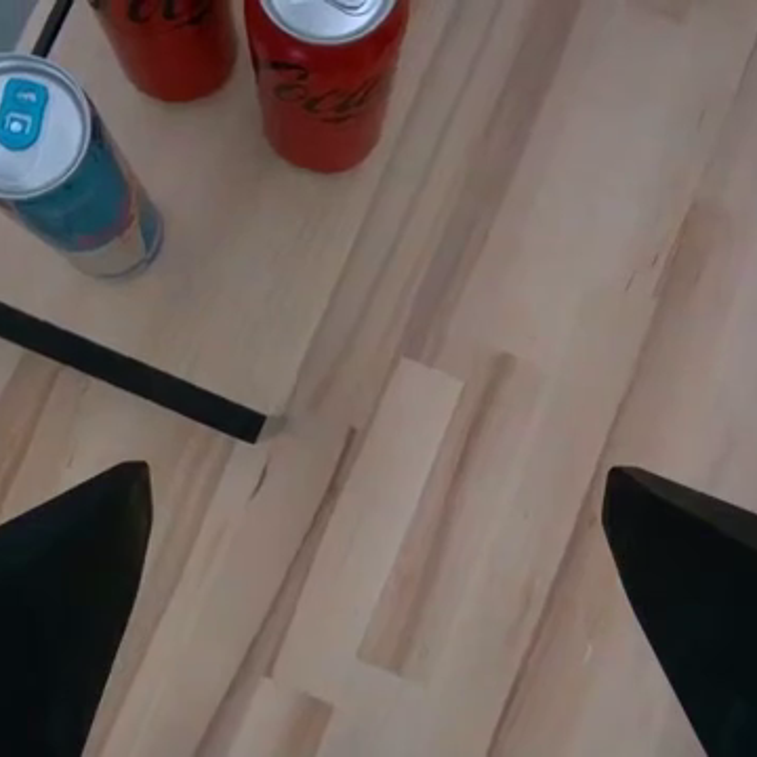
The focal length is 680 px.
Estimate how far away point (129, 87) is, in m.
0.369
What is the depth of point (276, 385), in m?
0.363
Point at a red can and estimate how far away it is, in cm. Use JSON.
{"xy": [322, 41], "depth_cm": 24.9}
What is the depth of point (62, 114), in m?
0.235
